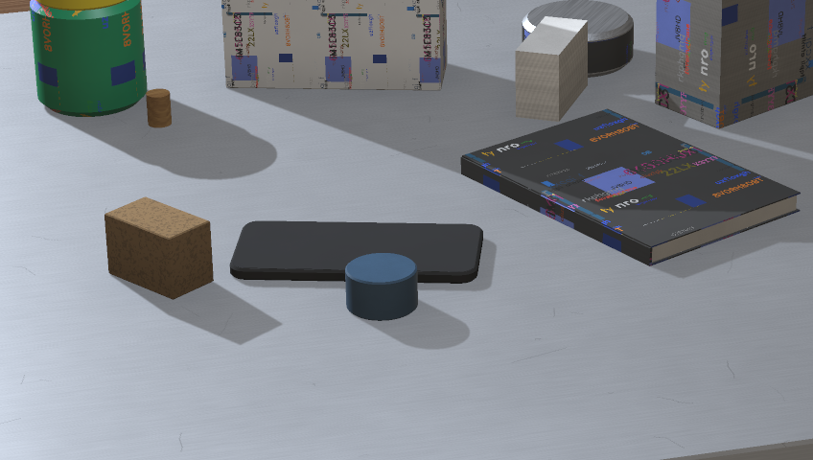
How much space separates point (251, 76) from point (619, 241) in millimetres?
398

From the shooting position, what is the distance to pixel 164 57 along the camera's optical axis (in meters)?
2.124

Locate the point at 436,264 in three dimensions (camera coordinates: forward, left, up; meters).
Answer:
(1.749, -0.019, -0.022)

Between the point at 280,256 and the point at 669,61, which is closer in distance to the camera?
the point at 280,256

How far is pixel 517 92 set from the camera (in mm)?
1985

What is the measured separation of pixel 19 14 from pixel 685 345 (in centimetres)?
78.4

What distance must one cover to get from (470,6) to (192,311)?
22.92 inches

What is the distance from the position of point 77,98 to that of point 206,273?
12.11 inches

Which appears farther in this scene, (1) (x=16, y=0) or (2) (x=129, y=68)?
(1) (x=16, y=0)

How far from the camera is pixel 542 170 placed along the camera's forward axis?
6.131 feet

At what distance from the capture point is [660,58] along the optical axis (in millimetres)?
1991

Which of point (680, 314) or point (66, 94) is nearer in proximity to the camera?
point (680, 314)

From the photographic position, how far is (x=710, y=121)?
1967 mm

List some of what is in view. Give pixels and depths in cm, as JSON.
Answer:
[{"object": "block", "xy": [551, 68], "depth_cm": 196.8}, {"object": "box", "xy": [159, 247], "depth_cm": 172.0}]

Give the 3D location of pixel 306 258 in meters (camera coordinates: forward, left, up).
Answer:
(1.762, 0.065, -0.018)

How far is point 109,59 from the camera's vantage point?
199.4 cm

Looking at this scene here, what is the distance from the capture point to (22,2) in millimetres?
4388

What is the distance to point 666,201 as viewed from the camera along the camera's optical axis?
71.48 inches
